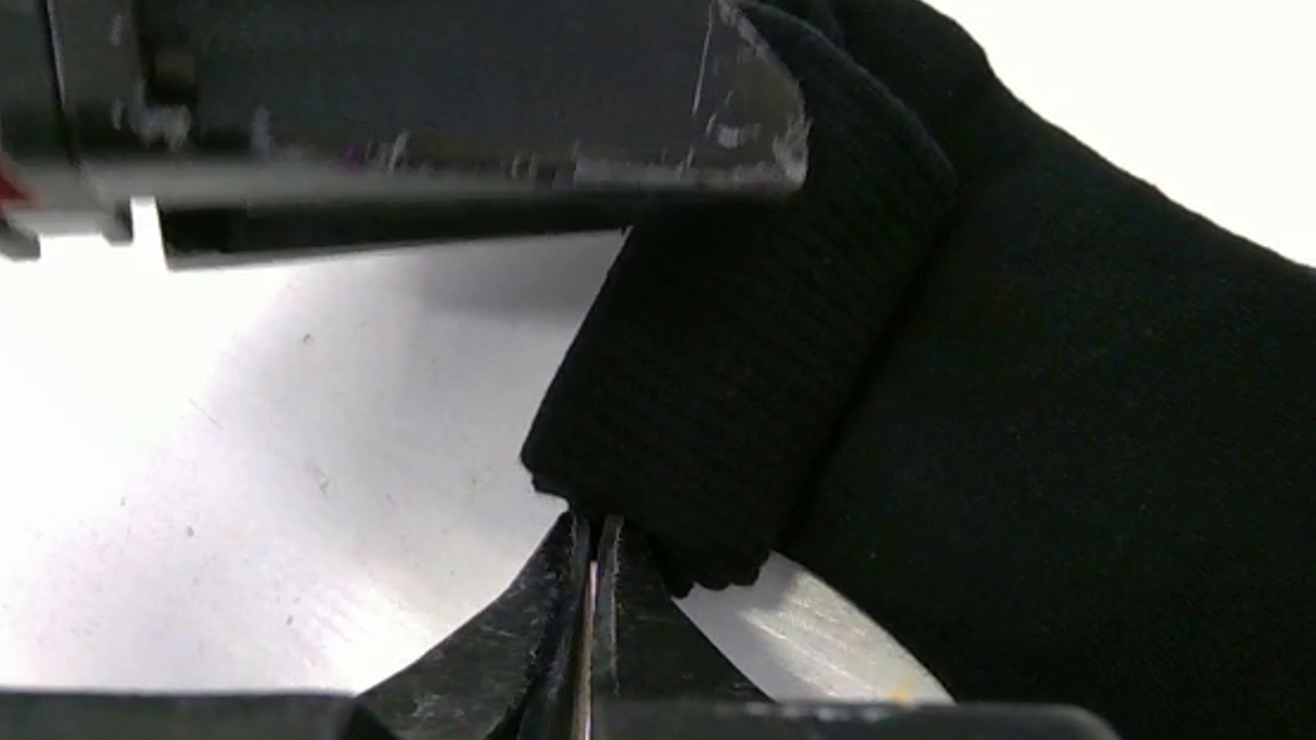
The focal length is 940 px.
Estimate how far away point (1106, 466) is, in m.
0.129
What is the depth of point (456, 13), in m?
0.093
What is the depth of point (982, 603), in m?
0.132
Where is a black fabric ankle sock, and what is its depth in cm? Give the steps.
Position in the image: (1091, 475)
Edge pixels: (937, 673), (1243, 239)
Apparent size = sqrt((1243 - 937)**2 + (673 - 239)**2) = 531 px
Real size ~ 7.5 cm
Depth = focal length * real size / apparent size = 940 * 7.5 / 531 = 13.3 cm
